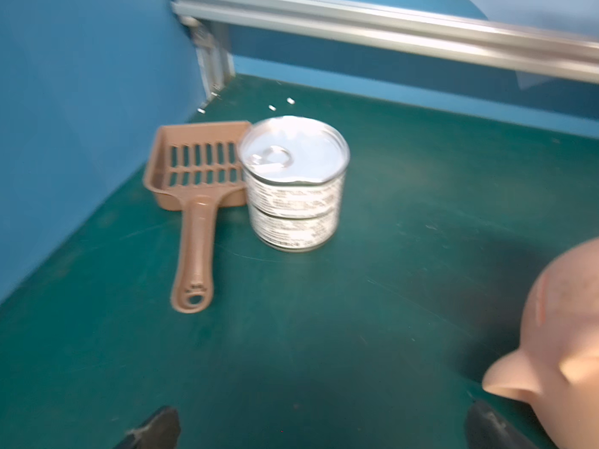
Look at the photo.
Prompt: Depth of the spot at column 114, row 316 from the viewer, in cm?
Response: 18.6 centimetres.

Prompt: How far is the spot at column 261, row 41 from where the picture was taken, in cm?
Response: 40.0 centimetres.

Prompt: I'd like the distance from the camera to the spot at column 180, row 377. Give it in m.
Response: 0.162 metres.

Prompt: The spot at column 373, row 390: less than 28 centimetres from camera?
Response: Yes.

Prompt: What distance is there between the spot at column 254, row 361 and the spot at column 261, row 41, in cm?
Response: 38.5 centimetres.

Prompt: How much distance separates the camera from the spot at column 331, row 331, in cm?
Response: 17.6 centimetres.

